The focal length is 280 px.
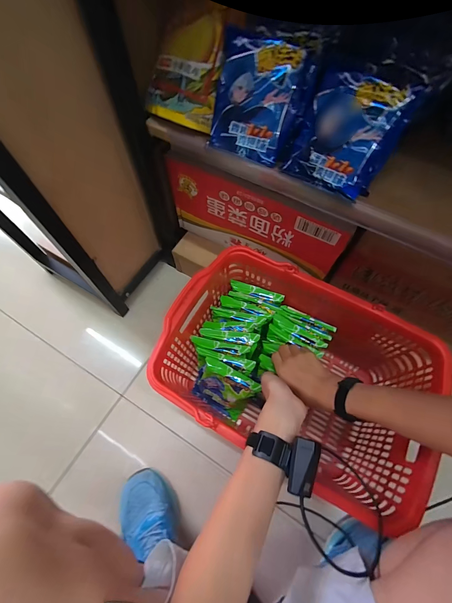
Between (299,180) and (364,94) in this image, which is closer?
(364,94)

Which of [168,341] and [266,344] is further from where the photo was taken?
[266,344]

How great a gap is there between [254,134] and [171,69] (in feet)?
0.555

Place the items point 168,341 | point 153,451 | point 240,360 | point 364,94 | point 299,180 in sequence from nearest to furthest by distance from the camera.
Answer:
point 364,94, point 299,180, point 168,341, point 240,360, point 153,451

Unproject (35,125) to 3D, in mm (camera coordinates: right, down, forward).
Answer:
(-264, -243, 381)

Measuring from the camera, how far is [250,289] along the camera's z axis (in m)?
0.654

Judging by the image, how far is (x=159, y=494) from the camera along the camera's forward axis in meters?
0.555

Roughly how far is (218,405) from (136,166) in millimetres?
559

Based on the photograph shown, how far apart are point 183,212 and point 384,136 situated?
19.37 inches

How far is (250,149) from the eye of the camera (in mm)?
429

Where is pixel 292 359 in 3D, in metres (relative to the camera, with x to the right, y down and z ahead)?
(0.130, 0.114, 0.537)

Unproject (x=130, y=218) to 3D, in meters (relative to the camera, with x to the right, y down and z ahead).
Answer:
(-0.220, -0.192, 0.635)

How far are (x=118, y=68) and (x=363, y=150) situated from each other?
14.22 inches

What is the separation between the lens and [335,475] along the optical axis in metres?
0.593

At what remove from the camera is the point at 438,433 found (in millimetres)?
312

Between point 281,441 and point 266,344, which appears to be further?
point 266,344

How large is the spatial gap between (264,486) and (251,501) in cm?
2.5

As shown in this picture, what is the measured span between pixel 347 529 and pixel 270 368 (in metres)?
0.346

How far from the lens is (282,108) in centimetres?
39.6

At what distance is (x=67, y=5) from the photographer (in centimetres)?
37.1

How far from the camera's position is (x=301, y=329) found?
0.620 m

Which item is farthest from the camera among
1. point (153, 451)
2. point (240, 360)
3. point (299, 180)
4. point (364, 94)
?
point (153, 451)

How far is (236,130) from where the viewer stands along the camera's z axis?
0.420 meters
